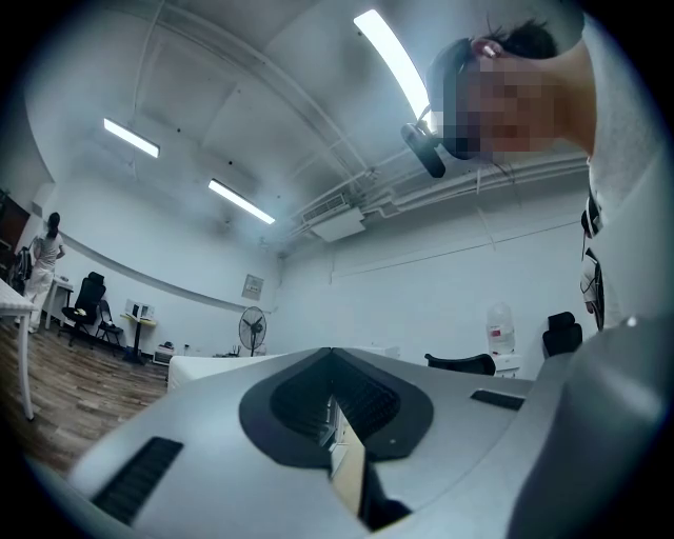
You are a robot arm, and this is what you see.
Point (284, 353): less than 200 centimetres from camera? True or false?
False
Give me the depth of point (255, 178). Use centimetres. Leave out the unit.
244.2
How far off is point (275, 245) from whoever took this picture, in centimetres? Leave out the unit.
410.3
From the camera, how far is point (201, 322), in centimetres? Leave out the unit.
264.9
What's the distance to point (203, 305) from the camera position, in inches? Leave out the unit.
108.2
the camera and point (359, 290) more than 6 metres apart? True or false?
False
